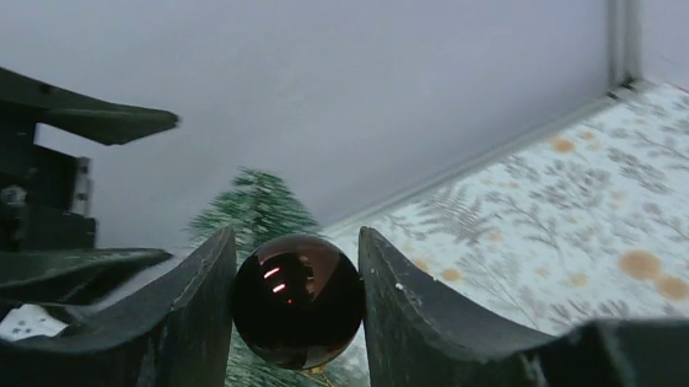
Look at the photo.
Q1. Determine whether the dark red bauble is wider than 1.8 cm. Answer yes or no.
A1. yes

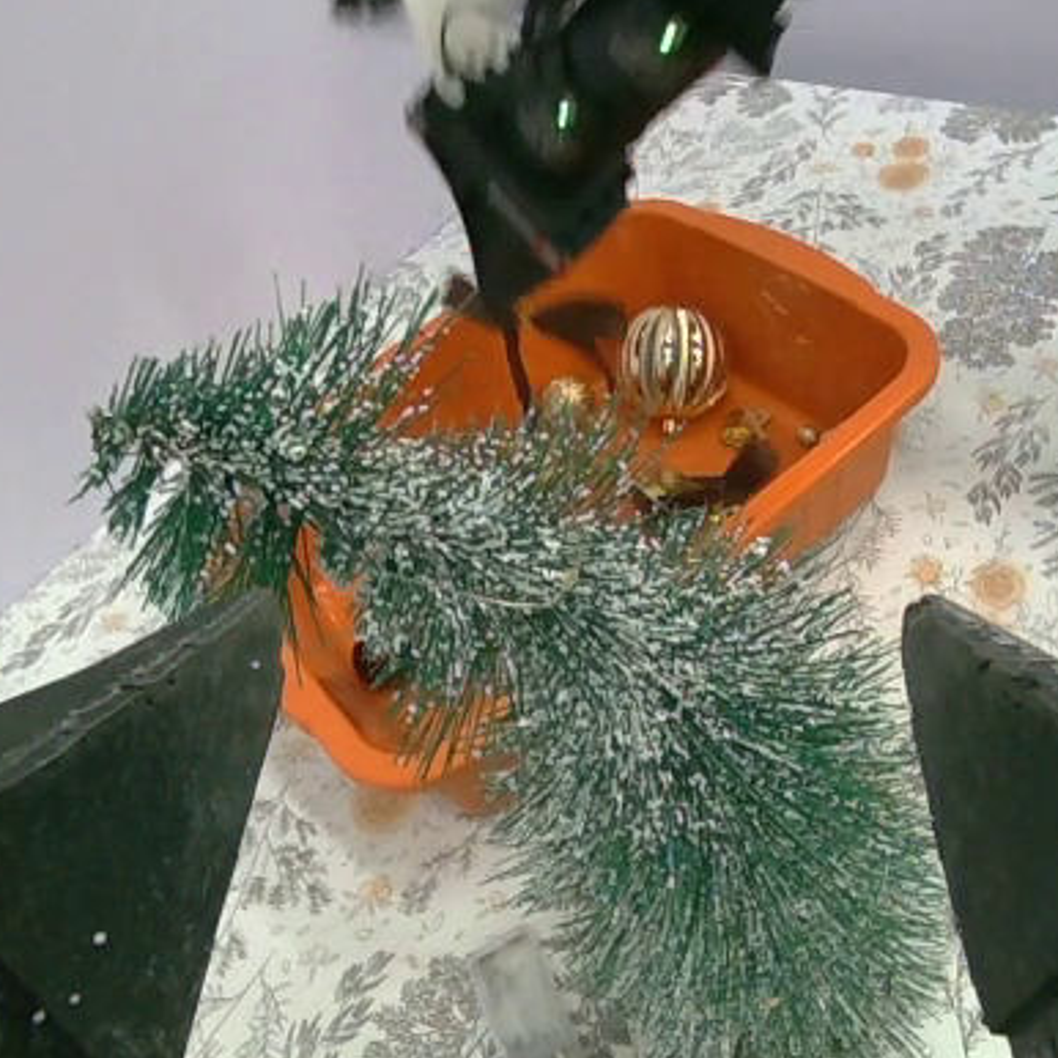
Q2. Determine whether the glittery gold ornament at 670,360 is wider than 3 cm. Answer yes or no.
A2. yes

